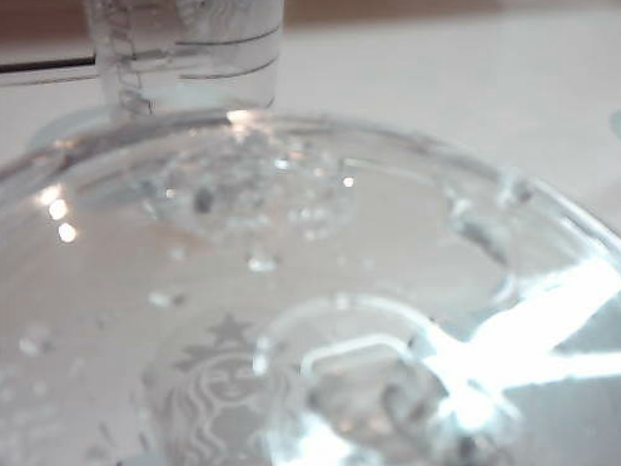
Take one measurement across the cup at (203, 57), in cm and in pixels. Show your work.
True size ~ 6.8 cm
Edges: (97, 57), (277, 57)
Size in pixels = 277 - 97 = 180 px
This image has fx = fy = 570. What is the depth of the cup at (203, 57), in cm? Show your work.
Distance from the camera = focal length * true size / size in pixels = 570 * 6.8 / 180 = 21.5 cm
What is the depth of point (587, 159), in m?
0.378
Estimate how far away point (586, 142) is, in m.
0.397
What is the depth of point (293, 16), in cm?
48.3
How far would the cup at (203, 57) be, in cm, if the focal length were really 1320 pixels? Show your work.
Distance from the camera = focal length * true size / size in pixels = 1320 * 6.8 / 180 = 49.9 cm
